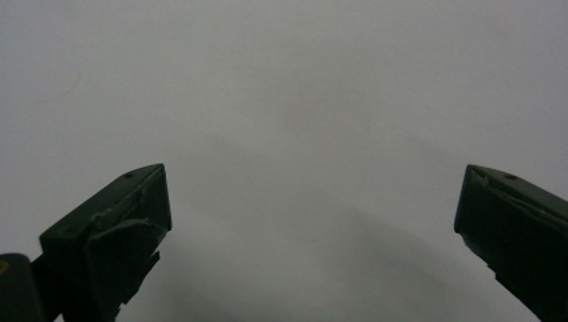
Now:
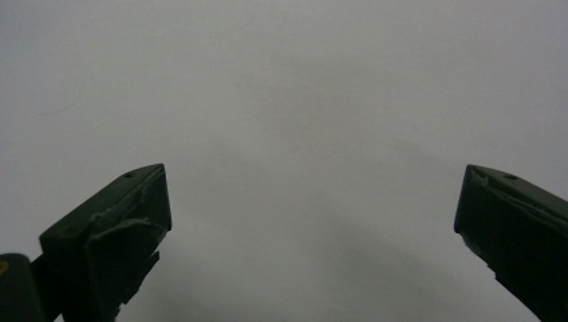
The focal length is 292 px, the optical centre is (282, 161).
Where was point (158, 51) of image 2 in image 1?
[156, 34]
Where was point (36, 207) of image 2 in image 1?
[35, 196]
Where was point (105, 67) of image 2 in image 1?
[101, 52]
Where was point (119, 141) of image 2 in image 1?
[118, 128]
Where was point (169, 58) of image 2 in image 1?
[167, 41]
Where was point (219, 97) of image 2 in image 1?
[219, 80]
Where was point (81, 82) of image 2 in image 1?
[77, 68]
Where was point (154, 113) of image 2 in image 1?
[153, 98]
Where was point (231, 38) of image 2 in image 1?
[231, 18]
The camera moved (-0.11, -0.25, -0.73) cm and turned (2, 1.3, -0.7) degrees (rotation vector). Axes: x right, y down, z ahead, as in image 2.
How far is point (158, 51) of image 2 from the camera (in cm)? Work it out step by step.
Same point in image 1: (156, 34)
Lens distortion: small
Without the rotation = (156, 34) rotated by (-2, -1.3, 0.7) degrees = (151, 43)
Shift in y = 43 - 51 = -8 px, too small to triangulate
Depth ~ 19.6 cm
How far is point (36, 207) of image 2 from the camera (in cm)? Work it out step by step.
Same point in image 1: (35, 196)
Lens distortion: small
Without the rotation = (35, 196) rotated by (-2, -1.3, 0.7) degrees = (22, 204)
Shift in x = 22 - 36 = -14 px
Pixels from centre = 22 - 282 = -260 px
Depth = (focal length * move right - pixels from centre * move ahead) / shift = (292 * (-0.11) - (-260) * (-0.73)) / (-14) = (-32.12 - 189.8) / (-14) = -221.92 / (-14) = 15.9 cm
